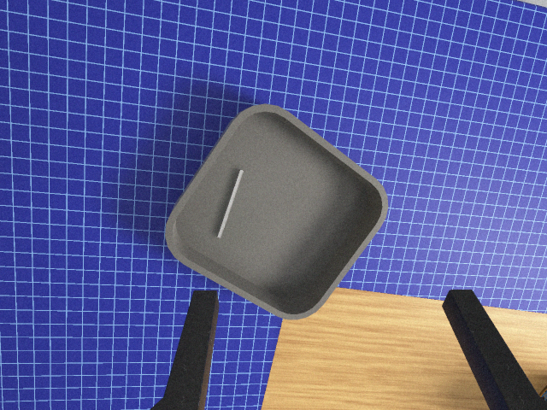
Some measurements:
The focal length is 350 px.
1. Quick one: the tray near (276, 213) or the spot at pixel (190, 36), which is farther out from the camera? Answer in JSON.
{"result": "tray near (276, 213)"}
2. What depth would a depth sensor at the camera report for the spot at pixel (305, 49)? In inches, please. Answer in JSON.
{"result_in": 8.9}
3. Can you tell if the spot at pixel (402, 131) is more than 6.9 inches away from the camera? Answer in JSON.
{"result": true}
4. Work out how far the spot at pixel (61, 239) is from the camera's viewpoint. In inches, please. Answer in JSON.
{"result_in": 8.9}
